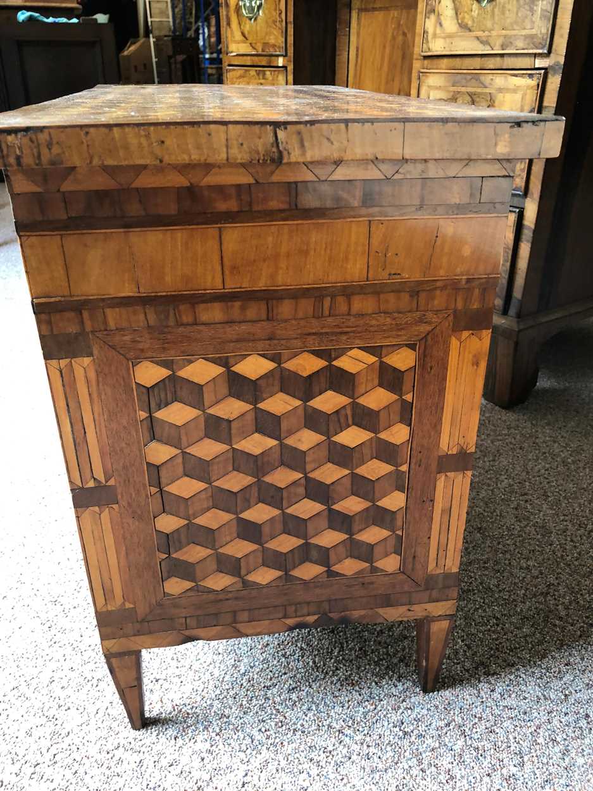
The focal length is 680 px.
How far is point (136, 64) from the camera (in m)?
4.301
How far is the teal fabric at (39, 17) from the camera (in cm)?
388.1
